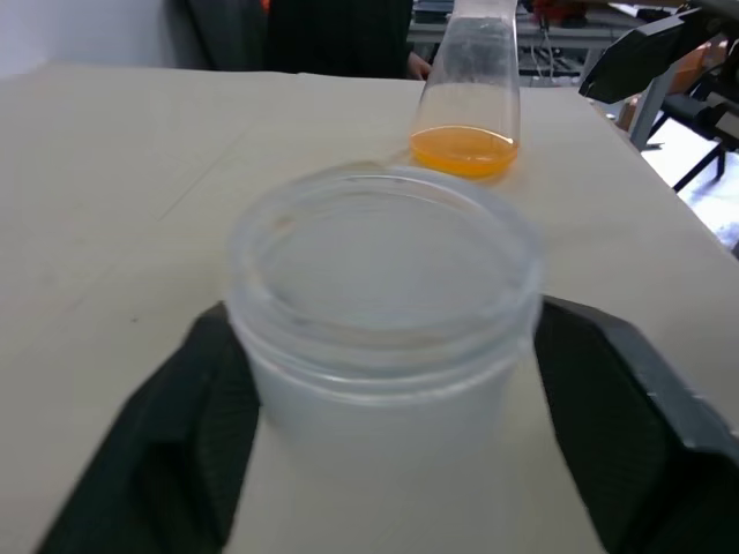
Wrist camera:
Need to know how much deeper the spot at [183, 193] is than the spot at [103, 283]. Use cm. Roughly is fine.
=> 9cm
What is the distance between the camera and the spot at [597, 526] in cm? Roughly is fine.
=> 7cm
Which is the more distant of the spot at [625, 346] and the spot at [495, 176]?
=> the spot at [495, 176]
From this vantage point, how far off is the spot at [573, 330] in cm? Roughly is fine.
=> 8cm
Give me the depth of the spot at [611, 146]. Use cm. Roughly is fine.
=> 48cm
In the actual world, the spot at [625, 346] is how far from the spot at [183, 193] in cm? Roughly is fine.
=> 35cm
